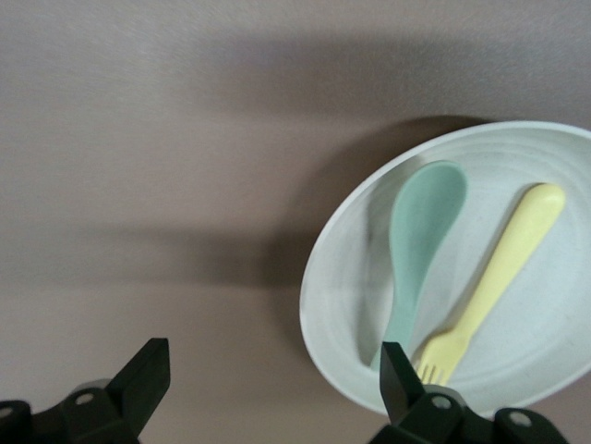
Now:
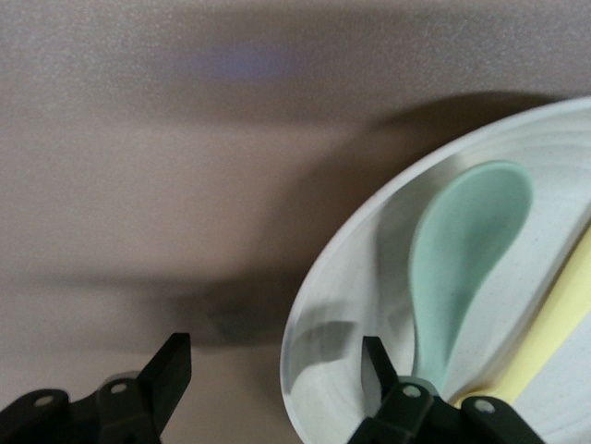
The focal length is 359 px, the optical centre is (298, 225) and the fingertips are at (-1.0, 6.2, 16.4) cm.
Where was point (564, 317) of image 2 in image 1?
[501, 275]
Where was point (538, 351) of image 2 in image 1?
[485, 301]
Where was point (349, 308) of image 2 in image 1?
[349, 264]
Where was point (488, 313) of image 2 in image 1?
[448, 271]
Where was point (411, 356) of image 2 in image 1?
[391, 297]
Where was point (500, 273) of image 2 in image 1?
[455, 241]
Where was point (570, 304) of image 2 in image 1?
[505, 265]
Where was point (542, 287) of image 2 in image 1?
[487, 252]
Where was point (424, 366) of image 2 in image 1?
[400, 304]
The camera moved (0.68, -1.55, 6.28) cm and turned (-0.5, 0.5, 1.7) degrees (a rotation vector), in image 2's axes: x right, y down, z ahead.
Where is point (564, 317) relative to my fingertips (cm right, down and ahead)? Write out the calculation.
In image 1: (501, 275)
Lens distortion: small
Corrected for the turn = (501, 275) rotated by (0.5, -0.5, -1.7) degrees = (498, 266)
Parallax in x = 498 - 564 = -66 px
Pixels from centre = 498 - 298 = 200 px
Depth = (focal length * move right - pixels from centre * move ahead) / parallax = (359 * 0.68 - 200 * 6.28) / (-66) = (244.12 - 1256) / (-66) = -1011.88 / (-66) = 15.3 cm
Right of the camera = (x - centre x) * depth / focal length = (564 - 298) * 15.3 / 359 = 11.3 cm
Down from the camera = (y - centre y) * depth / focal length = (317 - 225) * 15.3 / 359 = 3.9 cm
From the fingertips = (right, down, depth) - fingertips = (11.3, 3.9, 15.3) - (-1.0, 6.2, 16.4) = (12.3, -2.3, -1.1) cm
Between the fingers? no
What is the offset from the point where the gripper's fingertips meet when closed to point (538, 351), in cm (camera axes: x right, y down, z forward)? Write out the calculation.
In image 1: (485, 301)
Lens distortion: small
Corrected for the turn = (485, 301) rotated by (0.5, -0.5, -1.7) degrees = (483, 292)
Parallax in y = 292 - 351 = -59 px
Pixels from centre = 292 - 225 = 67 px
Depth = (focal length * move down - pixels from centre * move ahead) / parallax = (359 * (-1.55) - 67 * 6.28) / (-59) = (-556.45 - 420.76) / (-59) = -977.21 / (-59) = 16.6 cm
Right of the camera ~ 11.3 cm
Down from the camera ~ 5.9 cm
From the fingertips = (right, down, depth) - fingertips = (11.3, 5.9, 16.6) - (-1.0, 6.2, 16.4) = (12.3, -0.3, 0.2) cm
Between the fingers? no
